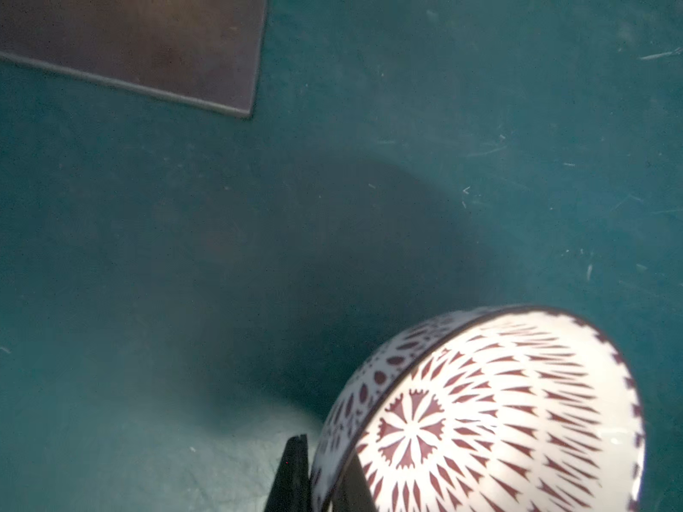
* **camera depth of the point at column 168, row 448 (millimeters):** 110
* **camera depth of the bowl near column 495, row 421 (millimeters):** 120
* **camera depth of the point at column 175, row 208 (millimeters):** 120
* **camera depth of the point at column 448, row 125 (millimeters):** 156
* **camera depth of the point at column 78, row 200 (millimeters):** 111
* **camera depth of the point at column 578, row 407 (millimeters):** 108
